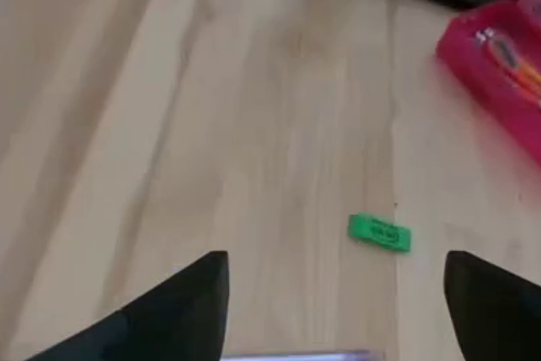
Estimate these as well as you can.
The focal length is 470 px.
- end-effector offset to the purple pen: right 2.2 cm, down 15.1 cm, forward 14.5 cm
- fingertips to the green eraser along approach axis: 22.5 cm
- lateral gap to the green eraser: right 4.9 cm
